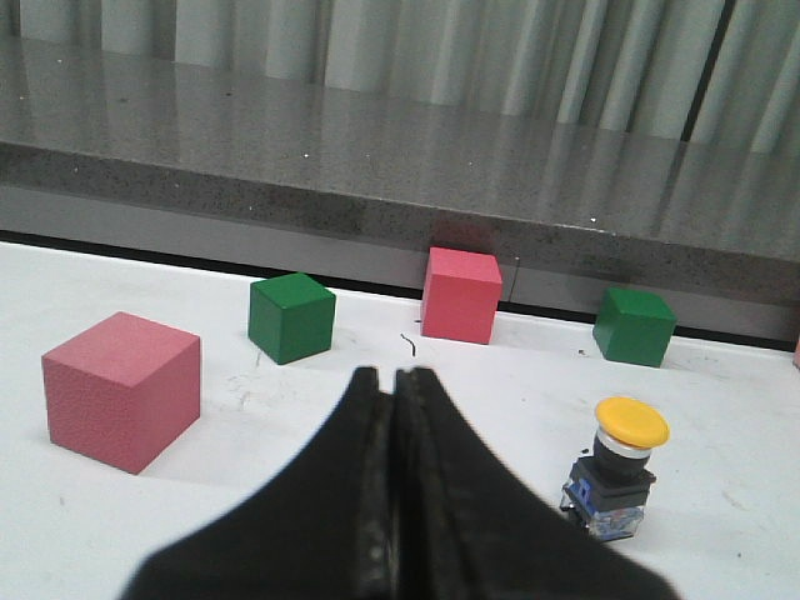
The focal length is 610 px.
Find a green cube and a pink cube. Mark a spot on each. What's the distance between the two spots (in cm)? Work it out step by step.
Green cube: at (293, 309), depth ≈ 44.4 cm
Pink cube: at (123, 380), depth ≈ 32.2 cm
Offset across the image ≈ 7.3 cm
Depth offset = 44.4 − 32.2 = 12.2 cm
Distance = √(offset across the image² + depth offset²) = √(7.3² + 12.2²) = 14.2 cm
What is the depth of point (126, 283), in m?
0.54
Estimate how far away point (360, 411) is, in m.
0.10
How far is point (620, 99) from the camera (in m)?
1.14
